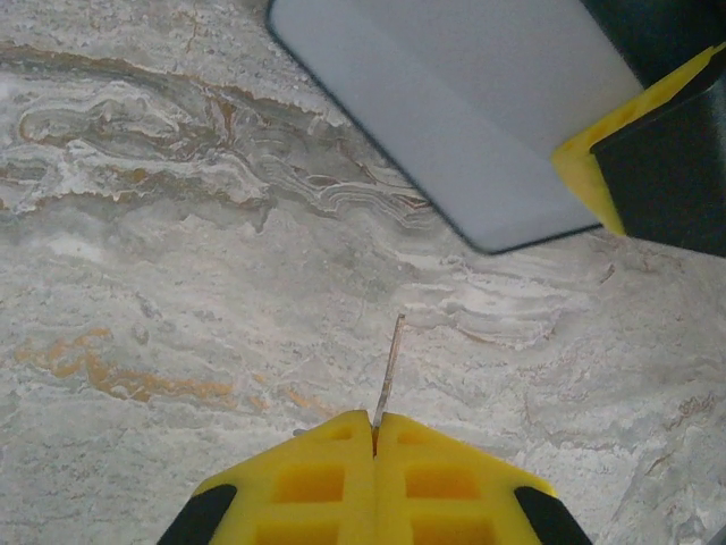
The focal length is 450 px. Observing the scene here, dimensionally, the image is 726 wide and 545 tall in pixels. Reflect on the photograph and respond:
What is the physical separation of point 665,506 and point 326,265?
0.281 metres

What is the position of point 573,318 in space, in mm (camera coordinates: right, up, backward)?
(132, -29, -286)

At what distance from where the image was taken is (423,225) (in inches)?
9.48

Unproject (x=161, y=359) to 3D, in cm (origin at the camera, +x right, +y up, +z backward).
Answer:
(-7.7, -3.2, -16.5)

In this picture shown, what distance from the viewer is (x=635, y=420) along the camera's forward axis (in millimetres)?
296

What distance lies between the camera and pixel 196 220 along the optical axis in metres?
0.182

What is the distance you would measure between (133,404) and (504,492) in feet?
0.464

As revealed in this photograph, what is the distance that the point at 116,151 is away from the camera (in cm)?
17.2

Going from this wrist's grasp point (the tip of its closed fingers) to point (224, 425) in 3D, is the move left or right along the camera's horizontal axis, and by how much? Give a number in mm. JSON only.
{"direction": "left", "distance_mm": 57}

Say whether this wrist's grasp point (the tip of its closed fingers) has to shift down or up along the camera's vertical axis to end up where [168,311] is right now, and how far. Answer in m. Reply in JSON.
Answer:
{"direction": "up", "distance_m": 0.020}

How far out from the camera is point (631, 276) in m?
0.329

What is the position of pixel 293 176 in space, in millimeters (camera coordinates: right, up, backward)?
(-35, 45, -208)

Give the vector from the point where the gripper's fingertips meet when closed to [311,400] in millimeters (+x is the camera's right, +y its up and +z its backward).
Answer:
(-26, -19, -97)

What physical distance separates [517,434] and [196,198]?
202 millimetres

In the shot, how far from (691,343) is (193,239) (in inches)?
14.82

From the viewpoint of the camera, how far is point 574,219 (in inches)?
7.42

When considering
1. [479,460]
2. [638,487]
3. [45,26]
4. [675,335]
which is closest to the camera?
[479,460]

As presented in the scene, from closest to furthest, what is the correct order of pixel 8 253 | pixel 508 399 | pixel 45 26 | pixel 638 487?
pixel 8 253
pixel 45 26
pixel 508 399
pixel 638 487

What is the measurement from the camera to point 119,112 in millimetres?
176

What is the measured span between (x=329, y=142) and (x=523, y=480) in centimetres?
18.9

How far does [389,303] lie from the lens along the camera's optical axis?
219mm

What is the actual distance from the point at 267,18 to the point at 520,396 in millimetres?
238

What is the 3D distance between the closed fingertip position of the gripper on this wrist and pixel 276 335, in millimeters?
104

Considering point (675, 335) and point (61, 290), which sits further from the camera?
point (675, 335)

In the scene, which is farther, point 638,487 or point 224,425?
point 638,487

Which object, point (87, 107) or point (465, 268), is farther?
point (465, 268)

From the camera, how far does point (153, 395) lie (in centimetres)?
16.1
